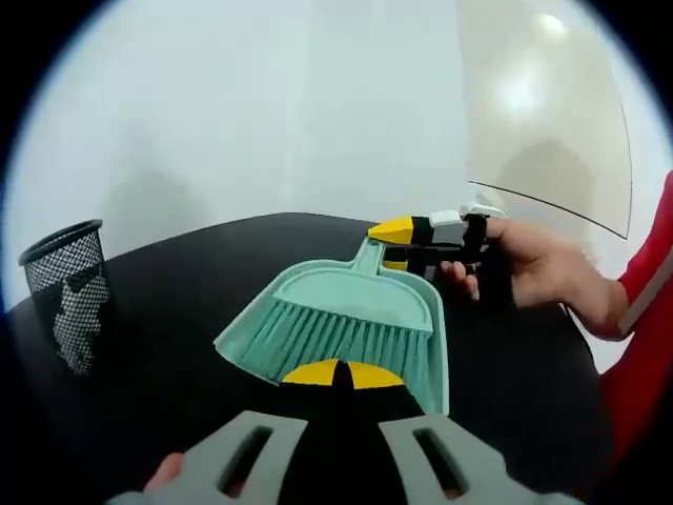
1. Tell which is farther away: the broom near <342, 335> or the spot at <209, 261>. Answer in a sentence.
That's the spot at <209, 261>.
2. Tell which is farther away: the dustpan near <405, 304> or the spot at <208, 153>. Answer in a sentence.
That's the spot at <208, 153>.
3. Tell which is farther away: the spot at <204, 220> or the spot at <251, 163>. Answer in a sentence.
That's the spot at <251, 163>.
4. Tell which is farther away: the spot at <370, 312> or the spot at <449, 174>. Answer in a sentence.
That's the spot at <449, 174>.
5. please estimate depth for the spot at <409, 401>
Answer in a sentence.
The camera is 7.1 centimeters from the spot at <409, 401>.
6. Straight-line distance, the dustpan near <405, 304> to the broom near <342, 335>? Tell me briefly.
Roughly 4.7 centimeters.
